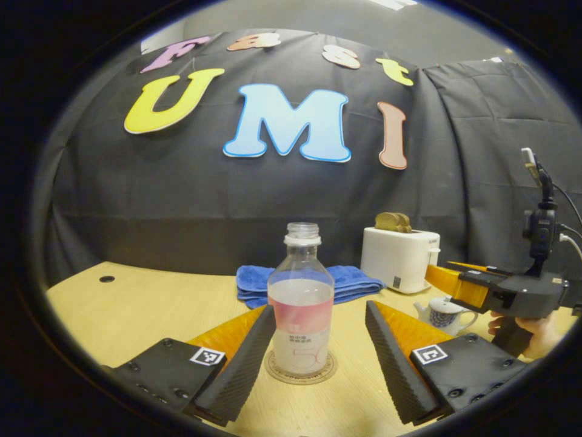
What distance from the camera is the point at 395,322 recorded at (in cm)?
9.2

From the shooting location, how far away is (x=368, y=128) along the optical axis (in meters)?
0.477

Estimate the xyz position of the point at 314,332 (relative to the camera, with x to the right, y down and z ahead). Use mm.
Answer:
(17, 107, 132)

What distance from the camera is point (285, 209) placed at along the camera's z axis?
0.467 meters

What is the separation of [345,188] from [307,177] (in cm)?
10.4

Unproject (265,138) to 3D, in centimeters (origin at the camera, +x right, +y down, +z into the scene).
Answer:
(-7.1, -22.9, 44.9)

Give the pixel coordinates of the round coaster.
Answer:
[308,380]

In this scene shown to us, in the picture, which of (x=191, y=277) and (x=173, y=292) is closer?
(x=173, y=292)

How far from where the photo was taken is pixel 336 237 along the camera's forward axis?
0.487 m

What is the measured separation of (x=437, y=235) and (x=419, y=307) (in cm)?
22.8

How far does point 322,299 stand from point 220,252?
0.390 m

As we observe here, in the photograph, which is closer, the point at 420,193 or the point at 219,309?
the point at 219,309

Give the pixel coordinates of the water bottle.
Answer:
[301, 303]

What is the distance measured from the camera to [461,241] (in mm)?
443

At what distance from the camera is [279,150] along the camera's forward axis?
45.3 cm

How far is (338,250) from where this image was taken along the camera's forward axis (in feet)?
1.614

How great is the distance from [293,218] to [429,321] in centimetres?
38.1

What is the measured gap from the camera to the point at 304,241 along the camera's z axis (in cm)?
14.5
